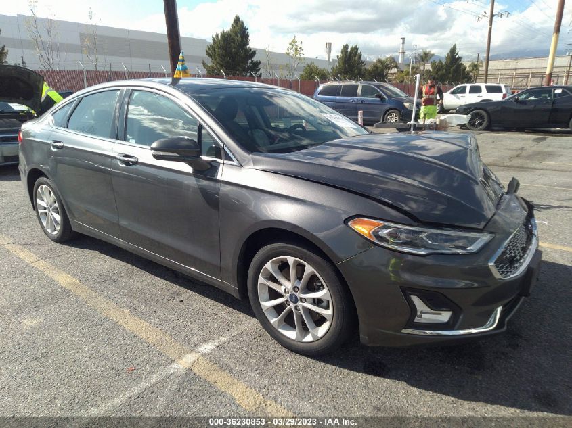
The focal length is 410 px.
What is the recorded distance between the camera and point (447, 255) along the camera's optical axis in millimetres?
2012

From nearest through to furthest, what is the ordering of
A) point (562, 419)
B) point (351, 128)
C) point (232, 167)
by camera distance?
point (562, 419) < point (232, 167) < point (351, 128)

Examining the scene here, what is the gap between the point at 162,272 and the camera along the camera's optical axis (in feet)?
12.2

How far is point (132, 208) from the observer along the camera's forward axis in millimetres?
3279

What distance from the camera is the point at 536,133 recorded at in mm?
14242

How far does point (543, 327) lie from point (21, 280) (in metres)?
4.13

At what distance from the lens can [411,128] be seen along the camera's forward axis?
422cm

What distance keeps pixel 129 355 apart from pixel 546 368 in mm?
2473

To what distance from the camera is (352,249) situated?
212 centimetres

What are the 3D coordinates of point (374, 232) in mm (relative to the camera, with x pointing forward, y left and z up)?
(2090, -450, -97)

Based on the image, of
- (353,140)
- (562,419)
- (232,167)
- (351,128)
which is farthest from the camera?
(351,128)

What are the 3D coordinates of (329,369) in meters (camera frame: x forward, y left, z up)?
(2.41, -0.26, -0.92)

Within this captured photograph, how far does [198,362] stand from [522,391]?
1819 millimetres

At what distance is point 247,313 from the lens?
3051 mm

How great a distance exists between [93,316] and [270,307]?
1.40 m

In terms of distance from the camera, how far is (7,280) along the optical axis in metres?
3.60

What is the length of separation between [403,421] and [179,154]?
2.01m

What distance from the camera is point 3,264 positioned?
12.9 ft

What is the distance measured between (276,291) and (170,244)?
0.97 metres

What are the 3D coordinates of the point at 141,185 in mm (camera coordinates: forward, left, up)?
(3139, 1112, 218)

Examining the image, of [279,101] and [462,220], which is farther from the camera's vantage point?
[279,101]

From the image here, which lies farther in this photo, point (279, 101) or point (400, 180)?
point (279, 101)

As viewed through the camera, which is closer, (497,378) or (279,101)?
(497,378)
